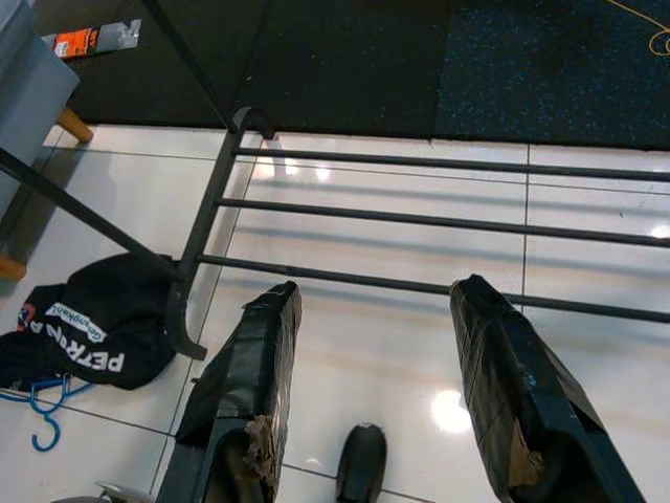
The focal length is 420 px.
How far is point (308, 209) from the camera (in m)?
0.647
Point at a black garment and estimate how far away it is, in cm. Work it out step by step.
Location: (85, 335)
Edges: (86, 265), (89, 382)
Size in pixels = √((89 - 86)² + (382 - 265)²) = 117 px
True size ≈ 21.2 cm
Distance = focal length × true size / size in pixels = 420 × 21.2 / 117 = 76.1 cm
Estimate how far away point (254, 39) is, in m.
0.951
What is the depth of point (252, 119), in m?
0.775
